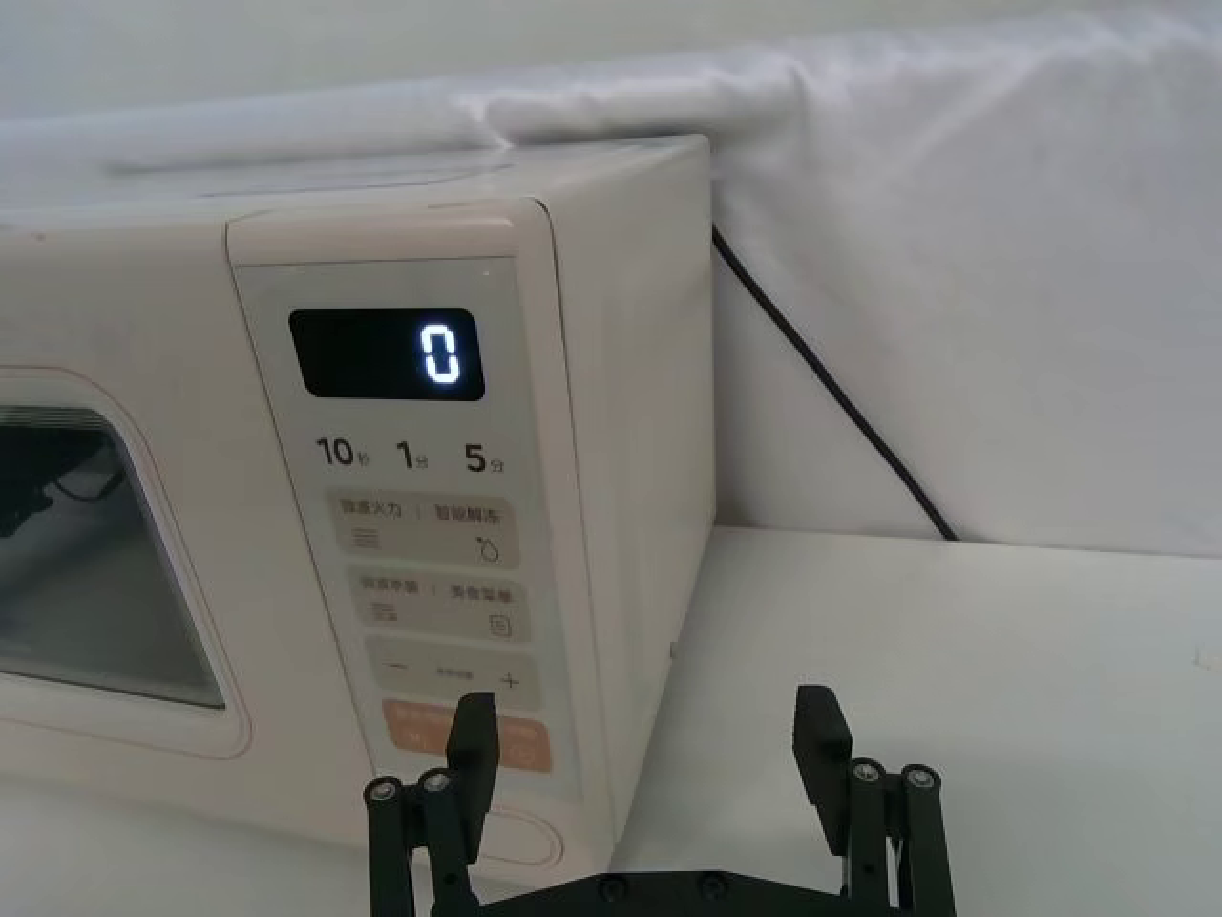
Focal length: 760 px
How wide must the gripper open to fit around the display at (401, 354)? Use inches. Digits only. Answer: 0.9
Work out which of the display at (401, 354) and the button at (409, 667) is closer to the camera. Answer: display
